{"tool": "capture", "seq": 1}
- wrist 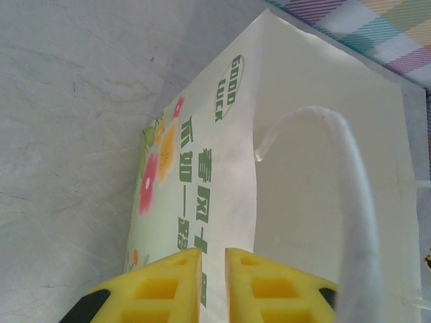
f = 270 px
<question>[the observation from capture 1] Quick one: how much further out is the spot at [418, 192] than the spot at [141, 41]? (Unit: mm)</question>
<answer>About 315 millimeters further away.</answer>
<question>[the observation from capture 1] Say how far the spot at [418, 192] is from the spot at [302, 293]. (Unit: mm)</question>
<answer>The distance is about 816 millimeters.</answer>
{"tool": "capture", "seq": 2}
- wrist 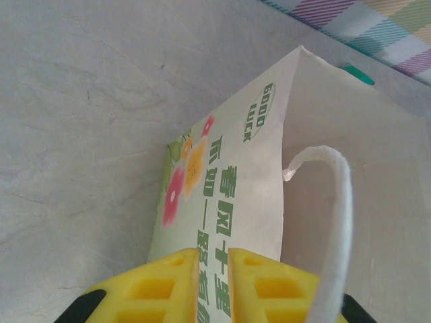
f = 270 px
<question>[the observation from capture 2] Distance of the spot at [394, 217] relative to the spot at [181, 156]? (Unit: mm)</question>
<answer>They're about 200 millimeters apart.</answer>
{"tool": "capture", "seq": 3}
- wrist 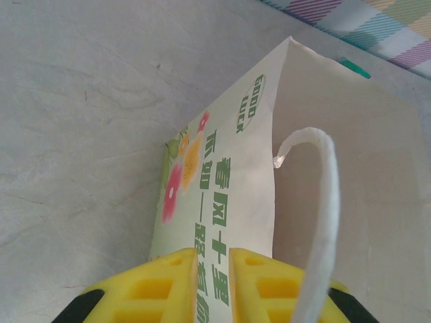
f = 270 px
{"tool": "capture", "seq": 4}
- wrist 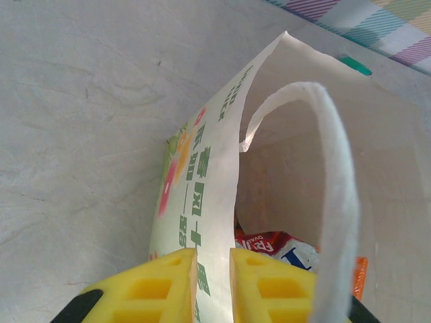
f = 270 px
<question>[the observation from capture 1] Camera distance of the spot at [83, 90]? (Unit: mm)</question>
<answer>I'd say 328 millimeters.</answer>
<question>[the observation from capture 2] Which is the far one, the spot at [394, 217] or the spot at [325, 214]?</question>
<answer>The spot at [325, 214] is the farther one.</answer>
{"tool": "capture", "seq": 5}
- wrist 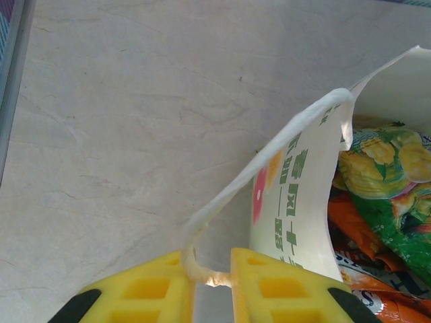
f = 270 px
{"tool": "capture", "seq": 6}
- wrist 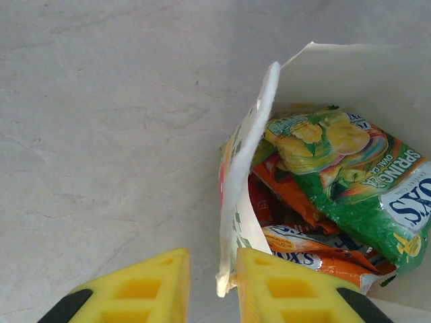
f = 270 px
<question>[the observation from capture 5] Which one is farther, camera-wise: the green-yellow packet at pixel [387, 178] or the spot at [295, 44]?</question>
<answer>The spot at [295, 44] lies farther out.</answer>
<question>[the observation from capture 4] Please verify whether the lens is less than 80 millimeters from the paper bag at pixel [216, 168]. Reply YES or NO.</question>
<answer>NO</answer>
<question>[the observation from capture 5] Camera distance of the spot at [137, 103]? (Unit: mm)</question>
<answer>Approximately 380 millimeters.</answer>
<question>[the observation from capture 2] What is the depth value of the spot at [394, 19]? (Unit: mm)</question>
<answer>The depth is 538 millimeters.</answer>
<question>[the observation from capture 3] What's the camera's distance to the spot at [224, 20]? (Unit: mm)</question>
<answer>About 458 millimeters.</answer>
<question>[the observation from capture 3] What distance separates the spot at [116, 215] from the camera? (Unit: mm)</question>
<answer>Roughly 335 millimeters.</answer>
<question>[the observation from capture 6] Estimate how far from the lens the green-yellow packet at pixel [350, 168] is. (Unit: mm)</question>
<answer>Estimated at 203 millimeters.</answer>
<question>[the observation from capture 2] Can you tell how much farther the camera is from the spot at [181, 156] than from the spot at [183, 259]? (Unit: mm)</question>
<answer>Around 206 millimeters, I think.</answer>
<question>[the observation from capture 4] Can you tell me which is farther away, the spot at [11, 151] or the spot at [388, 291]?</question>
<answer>The spot at [11, 151] lies farther out.</answer>
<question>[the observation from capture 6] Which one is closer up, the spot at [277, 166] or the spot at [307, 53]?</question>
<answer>Pretty sure it's the spot at [307, 53].</answer>
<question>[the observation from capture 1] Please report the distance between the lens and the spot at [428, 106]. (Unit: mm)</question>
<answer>I'd estimate 788 millimeters.</answer>
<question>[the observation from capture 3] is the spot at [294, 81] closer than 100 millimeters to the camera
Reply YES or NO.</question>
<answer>NO</answer>
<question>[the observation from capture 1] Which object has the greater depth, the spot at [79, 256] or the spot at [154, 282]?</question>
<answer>The spot at [79, 256] is farther.</answer>
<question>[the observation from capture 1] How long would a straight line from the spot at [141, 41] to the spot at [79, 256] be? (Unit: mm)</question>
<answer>Approximately 294 millimeters.</answer>
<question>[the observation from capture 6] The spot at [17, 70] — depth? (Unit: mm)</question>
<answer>About 393 millimeters from the camera.</answer>
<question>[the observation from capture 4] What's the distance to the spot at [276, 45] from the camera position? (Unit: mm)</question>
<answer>I'd say 146 millimeters.</answer>
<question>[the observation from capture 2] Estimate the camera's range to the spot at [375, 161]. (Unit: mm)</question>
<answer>I'd say 217 millimeters.</answer>
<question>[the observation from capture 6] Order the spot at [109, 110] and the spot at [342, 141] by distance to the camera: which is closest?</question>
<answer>Pretty sure it's the spot at [342, 141].</answer>
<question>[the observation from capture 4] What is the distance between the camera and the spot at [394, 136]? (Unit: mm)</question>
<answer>About 194 millimeters.</answer>
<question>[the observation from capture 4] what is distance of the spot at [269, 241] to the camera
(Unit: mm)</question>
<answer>217 millimeters.</answer>
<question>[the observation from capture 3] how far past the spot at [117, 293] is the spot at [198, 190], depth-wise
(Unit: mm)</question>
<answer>143 millimeters farther.</answer>
